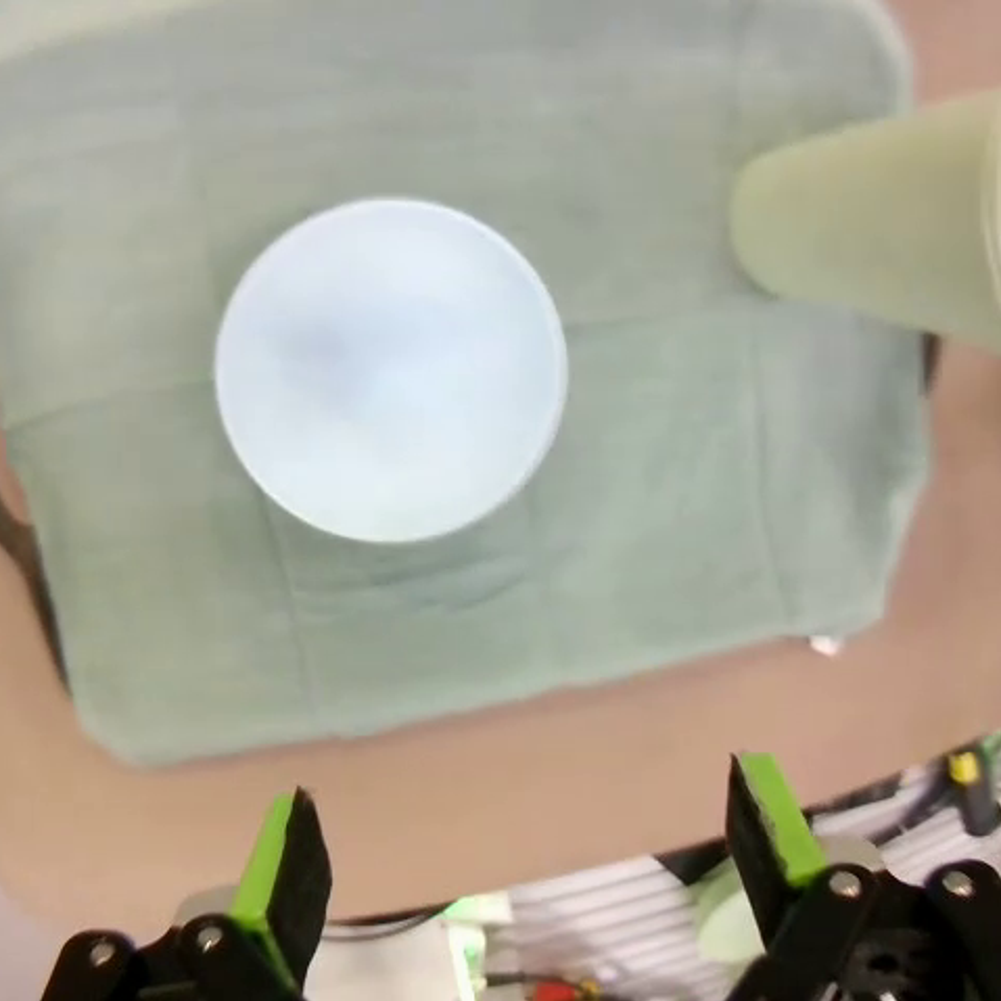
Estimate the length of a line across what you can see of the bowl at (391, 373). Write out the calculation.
Actual size ≈ 12.2 cm
Opposite edges: (390, 199), (390, 542)
Size in pixels = 542 − 199 = 343 px
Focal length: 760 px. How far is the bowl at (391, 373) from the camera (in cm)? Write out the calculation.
Depth = focal length × actual size ÷ size in pixels = 760 × 12.2 ÷ 343 = 27.0 cm
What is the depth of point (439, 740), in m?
0.365
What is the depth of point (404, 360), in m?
0.263
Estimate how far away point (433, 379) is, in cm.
26.7
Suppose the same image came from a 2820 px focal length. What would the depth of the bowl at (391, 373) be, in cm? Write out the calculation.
Depth = focal length × actual size ÷ size in pixels = 2820 × 12.2 ÷ 343 = 100.3 cm
